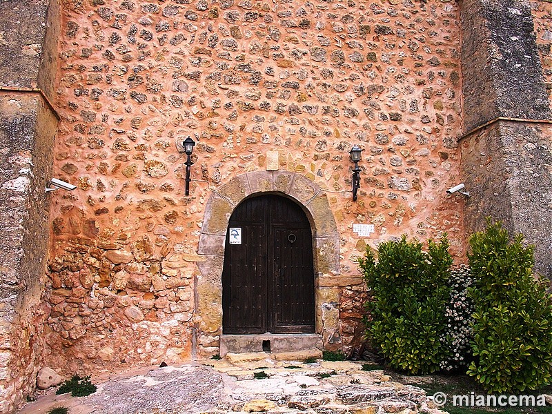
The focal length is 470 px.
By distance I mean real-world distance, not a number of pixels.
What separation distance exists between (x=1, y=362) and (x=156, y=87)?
10.6 feet

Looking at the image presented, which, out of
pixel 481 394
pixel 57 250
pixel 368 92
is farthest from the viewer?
pixel 368 92

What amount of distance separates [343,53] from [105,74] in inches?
114

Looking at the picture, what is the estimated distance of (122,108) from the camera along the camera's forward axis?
5.38m

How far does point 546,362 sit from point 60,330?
470 centimetres

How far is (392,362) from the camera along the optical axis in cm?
473

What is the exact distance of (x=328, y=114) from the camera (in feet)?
19.1

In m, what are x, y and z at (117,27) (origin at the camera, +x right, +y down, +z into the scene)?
(-1.85, -2.09, 5.47)

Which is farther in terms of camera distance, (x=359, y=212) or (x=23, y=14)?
(x=359, y=212)

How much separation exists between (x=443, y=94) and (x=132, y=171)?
4054 mm

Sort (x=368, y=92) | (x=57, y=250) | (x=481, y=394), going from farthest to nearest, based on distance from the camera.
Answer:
(x=368, y=92) > (x=57, y=250) > (x=481, y=394)

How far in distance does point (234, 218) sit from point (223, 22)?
2.38 m

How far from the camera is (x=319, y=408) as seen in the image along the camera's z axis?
3750 mm

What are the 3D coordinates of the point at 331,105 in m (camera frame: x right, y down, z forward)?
(0.69, -1.26, 5.83)

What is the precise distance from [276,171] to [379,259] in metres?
1.57

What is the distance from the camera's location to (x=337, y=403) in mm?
3877

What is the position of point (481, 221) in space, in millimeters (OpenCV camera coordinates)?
(2496, 180, 5688)

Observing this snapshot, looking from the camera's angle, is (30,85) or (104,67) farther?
(104,67)

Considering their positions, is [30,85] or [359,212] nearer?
[30,85]

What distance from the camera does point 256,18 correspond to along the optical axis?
577 centimetres

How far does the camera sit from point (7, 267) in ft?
13.5

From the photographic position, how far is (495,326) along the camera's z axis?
13.4ft

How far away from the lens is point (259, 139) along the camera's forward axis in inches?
221
